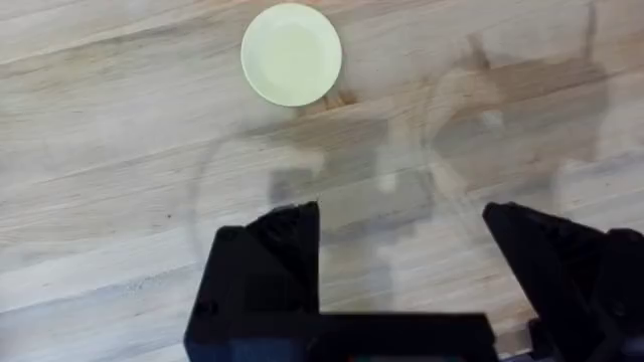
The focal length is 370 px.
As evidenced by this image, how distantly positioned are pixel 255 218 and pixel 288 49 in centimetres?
20.2

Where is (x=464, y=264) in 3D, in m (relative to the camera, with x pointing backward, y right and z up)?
(-0.457, 0.181, -0.100)

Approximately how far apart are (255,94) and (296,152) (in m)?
0.08

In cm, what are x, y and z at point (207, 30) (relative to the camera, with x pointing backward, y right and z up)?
(-42.0, -12.8, 17.7)

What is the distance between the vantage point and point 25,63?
414mm

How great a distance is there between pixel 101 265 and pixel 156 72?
0.24 m

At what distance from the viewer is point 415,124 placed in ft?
1.44

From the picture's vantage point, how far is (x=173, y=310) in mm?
445

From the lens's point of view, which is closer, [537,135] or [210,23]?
[210,23]

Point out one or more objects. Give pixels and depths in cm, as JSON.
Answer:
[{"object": "pale yellow plate", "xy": [293, 52], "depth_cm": 42.3}]

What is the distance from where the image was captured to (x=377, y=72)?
43.3 cm

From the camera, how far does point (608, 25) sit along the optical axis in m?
0.44

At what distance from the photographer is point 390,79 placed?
43.4 centimetres

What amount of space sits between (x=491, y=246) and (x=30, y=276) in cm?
55.8

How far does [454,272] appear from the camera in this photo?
45.7 cm

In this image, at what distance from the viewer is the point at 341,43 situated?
1.405ft
